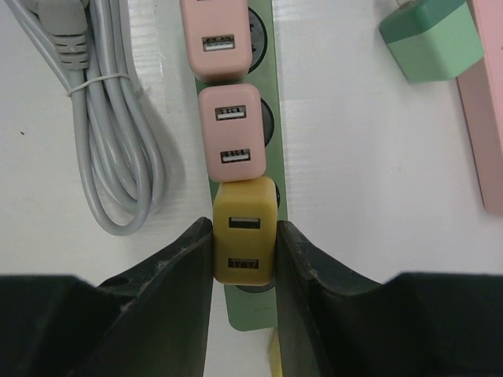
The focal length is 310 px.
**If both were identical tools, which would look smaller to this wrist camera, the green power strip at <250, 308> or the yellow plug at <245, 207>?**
the green power strip

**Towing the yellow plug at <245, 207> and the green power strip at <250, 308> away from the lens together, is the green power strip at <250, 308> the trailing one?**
no

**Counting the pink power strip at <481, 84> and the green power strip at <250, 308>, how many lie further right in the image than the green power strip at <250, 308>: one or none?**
one

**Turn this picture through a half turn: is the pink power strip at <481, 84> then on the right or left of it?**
left

